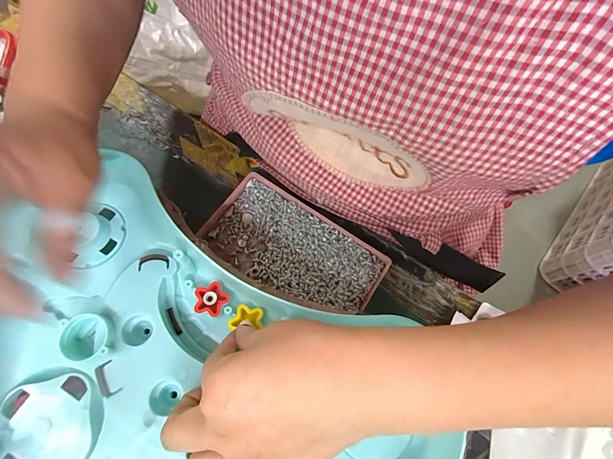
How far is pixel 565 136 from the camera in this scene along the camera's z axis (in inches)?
5.34

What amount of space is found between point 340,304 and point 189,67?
0.889 metres

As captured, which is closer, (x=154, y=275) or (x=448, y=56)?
(x=448, y=56)

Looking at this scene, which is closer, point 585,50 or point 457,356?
point 585,50

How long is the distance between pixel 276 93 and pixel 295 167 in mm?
80

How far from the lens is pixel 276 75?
6.55 inches

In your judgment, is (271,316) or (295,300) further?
(295,300)

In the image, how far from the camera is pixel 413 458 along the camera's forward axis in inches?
8.05

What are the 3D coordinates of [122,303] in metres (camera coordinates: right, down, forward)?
(-0.133, 0.054, 0.232)

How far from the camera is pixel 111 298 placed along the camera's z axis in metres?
0.231

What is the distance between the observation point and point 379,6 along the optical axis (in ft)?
0.407

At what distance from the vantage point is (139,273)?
0.241 meters

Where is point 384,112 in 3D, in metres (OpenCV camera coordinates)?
(0.036, -0.055, 0.149)

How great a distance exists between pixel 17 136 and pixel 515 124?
0.225m

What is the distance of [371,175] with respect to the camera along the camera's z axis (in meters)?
0.234

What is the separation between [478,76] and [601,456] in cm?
29.6

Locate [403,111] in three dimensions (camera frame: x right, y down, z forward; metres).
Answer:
(0.044, -0.053, 0.144)

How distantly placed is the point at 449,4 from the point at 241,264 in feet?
0.785

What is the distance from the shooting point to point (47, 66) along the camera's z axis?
202mm

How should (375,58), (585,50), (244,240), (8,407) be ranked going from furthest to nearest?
(244,240), (8,407), (375,58), (585,50)

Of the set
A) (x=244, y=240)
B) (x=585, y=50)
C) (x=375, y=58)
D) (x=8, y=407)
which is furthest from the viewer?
(x=244, y=240)

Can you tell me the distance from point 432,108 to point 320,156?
118 millimetres

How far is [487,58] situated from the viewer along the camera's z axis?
0.392ft
